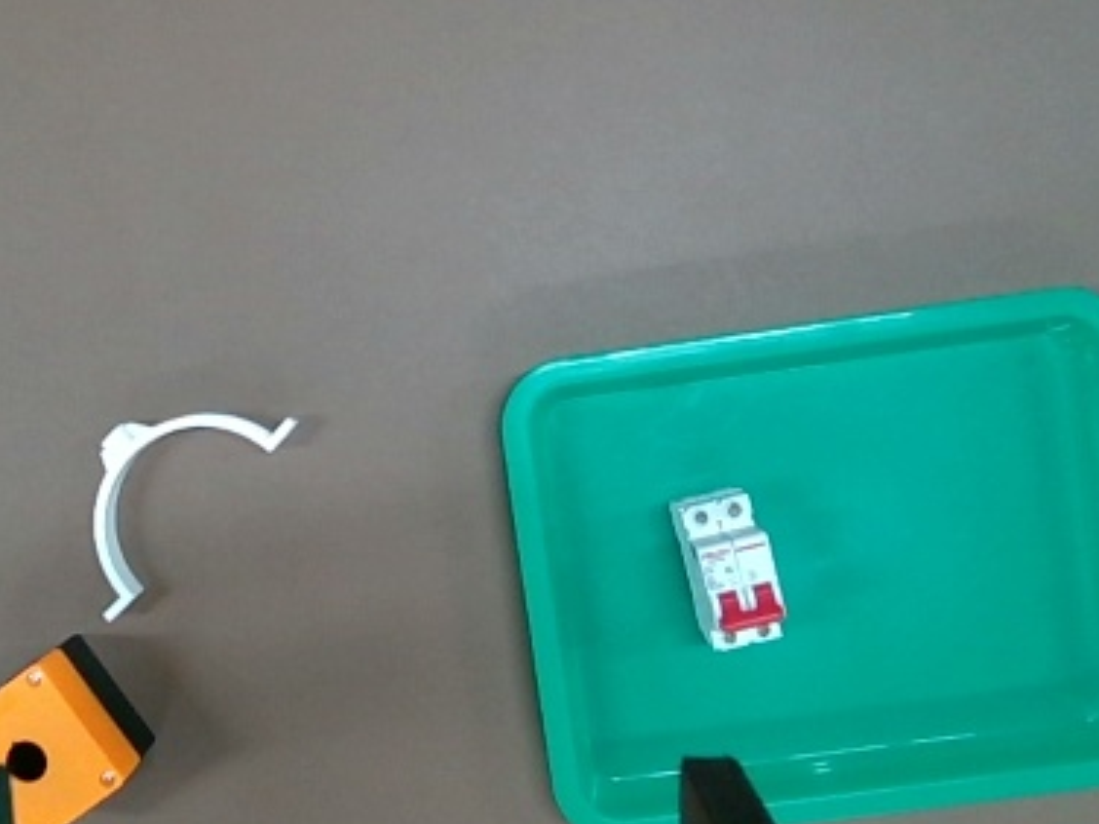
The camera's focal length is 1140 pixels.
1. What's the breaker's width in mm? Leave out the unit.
41
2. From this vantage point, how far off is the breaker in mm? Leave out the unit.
556
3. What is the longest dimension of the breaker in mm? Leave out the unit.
75
